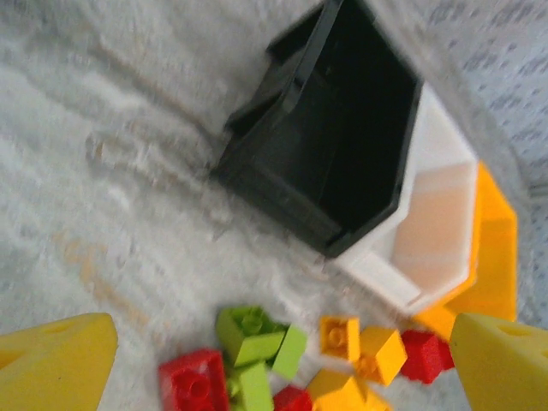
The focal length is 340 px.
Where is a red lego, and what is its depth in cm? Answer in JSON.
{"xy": [193, 385], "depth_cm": 19.4}
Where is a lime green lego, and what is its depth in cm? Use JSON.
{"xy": [250, 337], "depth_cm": 20.4}
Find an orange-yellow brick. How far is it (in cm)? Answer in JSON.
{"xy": [339, 331], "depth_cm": 27.3}
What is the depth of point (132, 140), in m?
0.209
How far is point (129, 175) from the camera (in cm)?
20.5
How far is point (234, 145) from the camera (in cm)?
24.0
